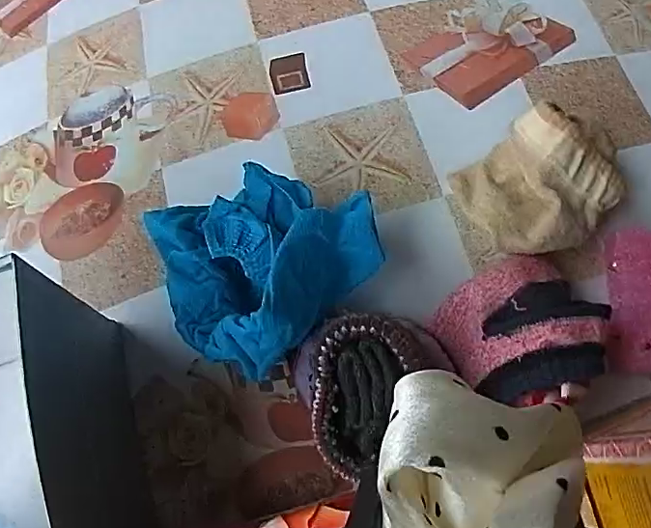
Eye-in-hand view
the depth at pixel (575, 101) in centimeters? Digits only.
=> 29.7
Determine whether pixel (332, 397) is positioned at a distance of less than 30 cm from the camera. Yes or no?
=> Yes.
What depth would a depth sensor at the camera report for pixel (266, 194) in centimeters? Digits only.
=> 24.9
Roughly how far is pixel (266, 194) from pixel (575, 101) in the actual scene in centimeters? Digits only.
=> 17.6
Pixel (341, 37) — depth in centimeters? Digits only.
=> 31.9
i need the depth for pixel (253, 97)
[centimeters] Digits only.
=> 31.0
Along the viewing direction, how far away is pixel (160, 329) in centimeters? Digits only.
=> 27.4
